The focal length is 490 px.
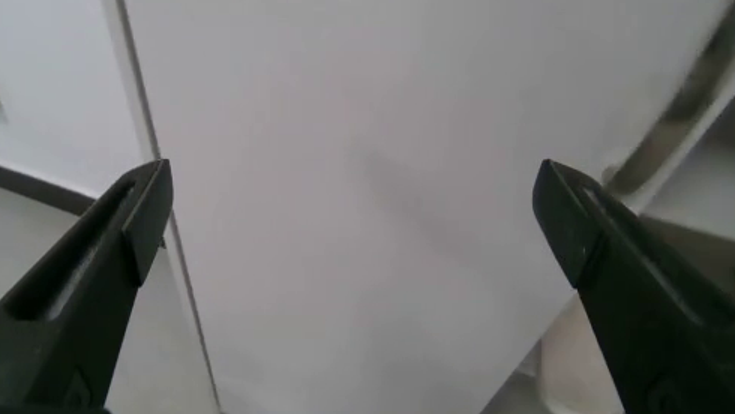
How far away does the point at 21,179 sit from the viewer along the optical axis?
92.5cm

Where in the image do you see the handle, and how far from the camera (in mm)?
(701, 74), 204 mm

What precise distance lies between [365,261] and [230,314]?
0.576ft

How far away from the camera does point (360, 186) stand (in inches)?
11.53

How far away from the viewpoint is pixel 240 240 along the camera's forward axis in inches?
14.17

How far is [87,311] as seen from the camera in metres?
0.08

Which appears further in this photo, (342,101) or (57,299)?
(342,101)

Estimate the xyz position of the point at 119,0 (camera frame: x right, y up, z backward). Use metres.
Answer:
(-0.130, 0.108, -0.243)

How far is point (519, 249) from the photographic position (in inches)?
11.58

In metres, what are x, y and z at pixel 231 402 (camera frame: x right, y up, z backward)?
(-0.175, -0.252, -0.615)

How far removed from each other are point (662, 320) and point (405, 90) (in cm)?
17.5

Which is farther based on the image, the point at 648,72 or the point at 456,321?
the point at 456,321

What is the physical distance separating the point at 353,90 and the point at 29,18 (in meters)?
0.68

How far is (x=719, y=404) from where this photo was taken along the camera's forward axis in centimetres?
7.5

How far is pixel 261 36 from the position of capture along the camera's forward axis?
0.788 feet

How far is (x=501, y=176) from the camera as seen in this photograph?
10.33 inches

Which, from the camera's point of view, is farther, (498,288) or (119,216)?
(498,288)

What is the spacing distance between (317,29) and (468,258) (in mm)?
165
